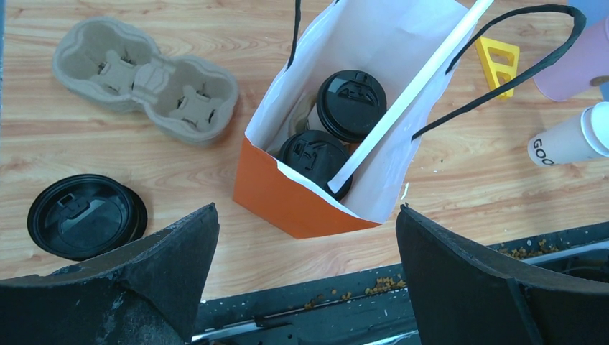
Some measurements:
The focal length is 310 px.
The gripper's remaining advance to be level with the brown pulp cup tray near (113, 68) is 290 mm.
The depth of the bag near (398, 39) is 319 mm.
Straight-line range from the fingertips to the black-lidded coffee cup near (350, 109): 235 mm.
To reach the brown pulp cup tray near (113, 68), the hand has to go left.
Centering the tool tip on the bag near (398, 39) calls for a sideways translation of 93 mm to the right.
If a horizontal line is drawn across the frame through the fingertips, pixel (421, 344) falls below it.
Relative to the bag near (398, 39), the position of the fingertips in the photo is lower.
